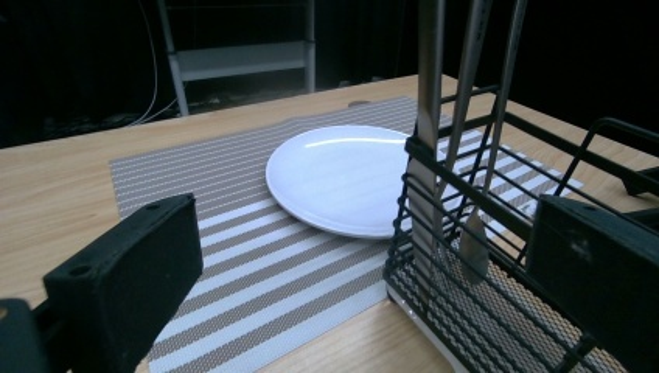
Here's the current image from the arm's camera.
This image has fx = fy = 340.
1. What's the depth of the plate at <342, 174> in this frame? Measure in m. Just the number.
0.366
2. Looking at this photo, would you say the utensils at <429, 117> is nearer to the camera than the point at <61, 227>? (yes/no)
Yes
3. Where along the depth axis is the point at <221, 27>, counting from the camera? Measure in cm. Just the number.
177.4
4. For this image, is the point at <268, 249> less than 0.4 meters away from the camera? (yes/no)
Yes
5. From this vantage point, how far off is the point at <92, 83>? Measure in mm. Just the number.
1660
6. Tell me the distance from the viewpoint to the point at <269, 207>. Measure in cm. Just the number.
32.3
